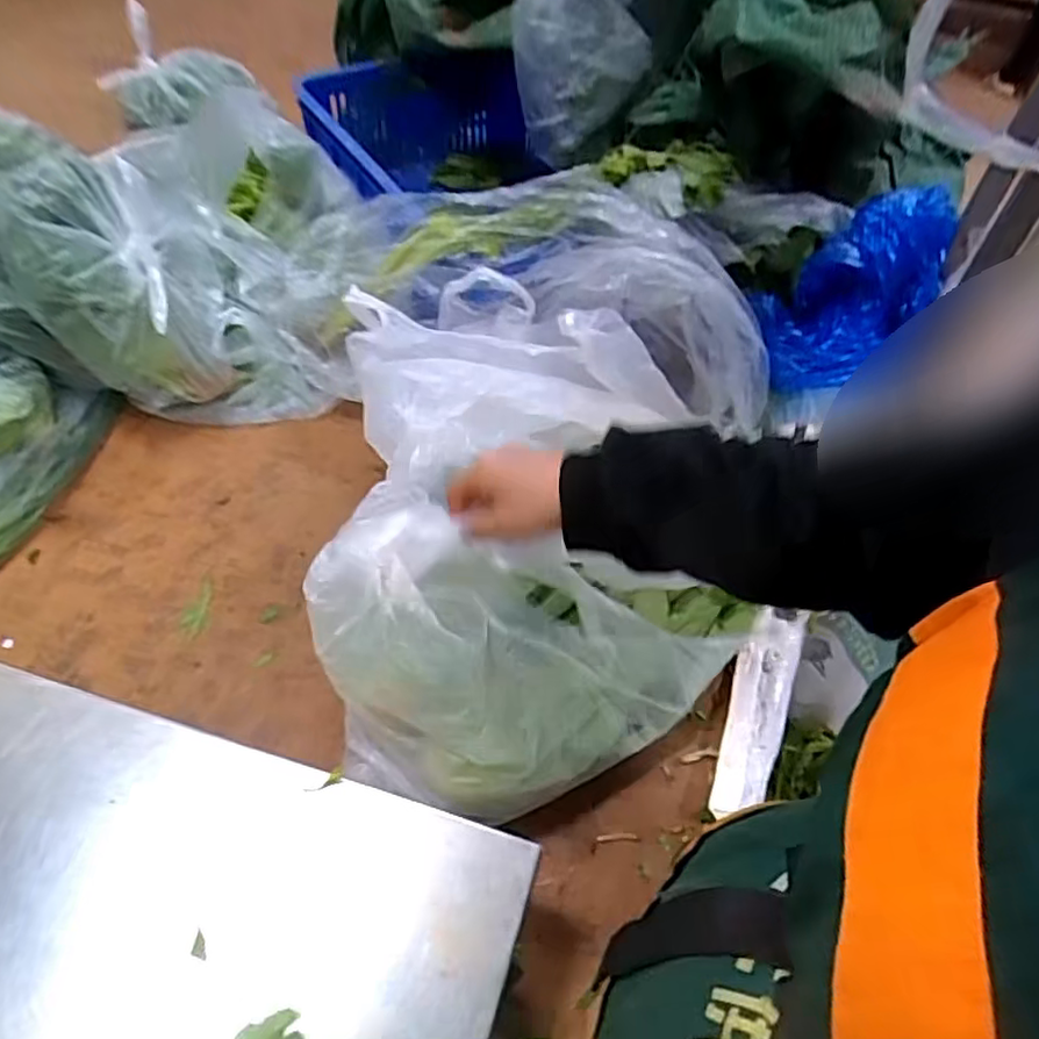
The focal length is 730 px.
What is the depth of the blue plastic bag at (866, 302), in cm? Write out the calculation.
Edge pixels: (769, 366), (958, 212)
Actual size ≈ 26.0 cm
Size in pixels = √((958 - 769)² + (366 - 212)²) = 244 px
Depth = focal length · actual size / size in pixels = 730 · 26.0 / 244 = 77.8 cm
